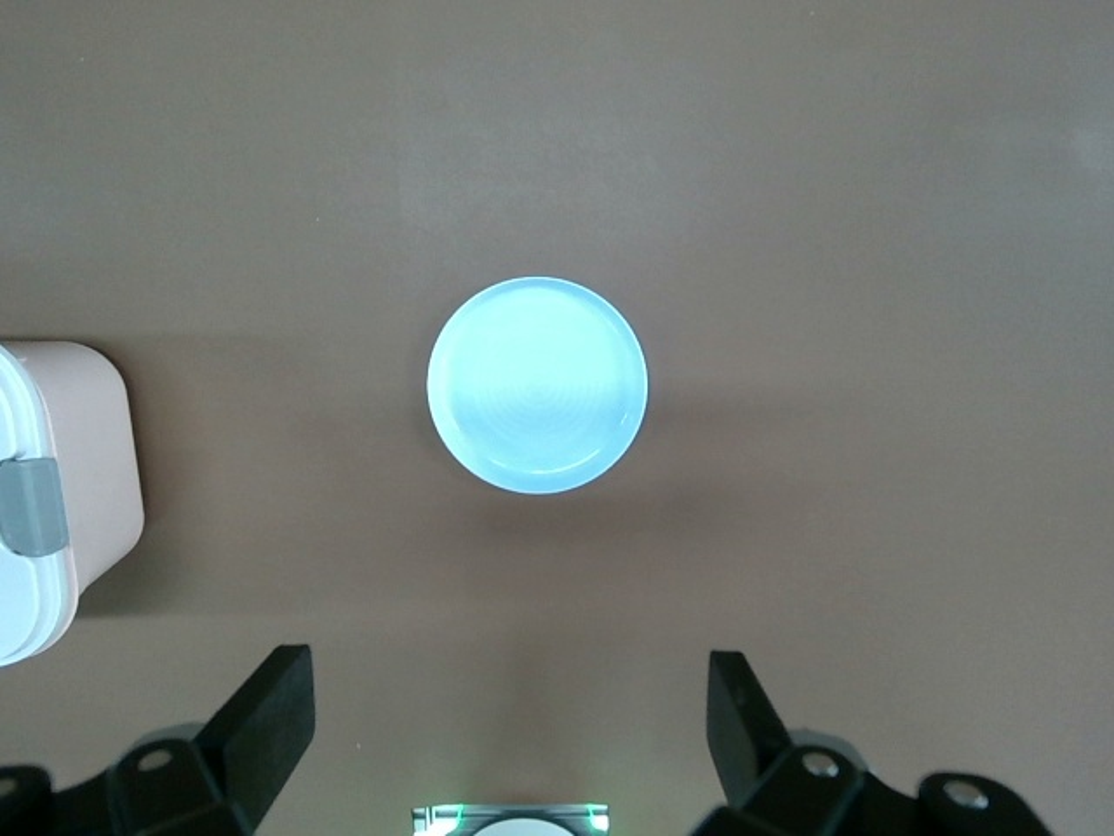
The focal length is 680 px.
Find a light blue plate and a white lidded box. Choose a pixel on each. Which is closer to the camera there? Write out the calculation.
Light blue plate: at (538, 384), depth ≈ 57.9 cm
White lidded box: at (53, 505), depth ≈ 44.3 cm
Compare the depths: 44.3 < 57.9
Closer: white lidded box
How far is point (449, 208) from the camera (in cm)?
55.2
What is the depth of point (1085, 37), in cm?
53.2
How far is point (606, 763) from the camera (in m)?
0.664
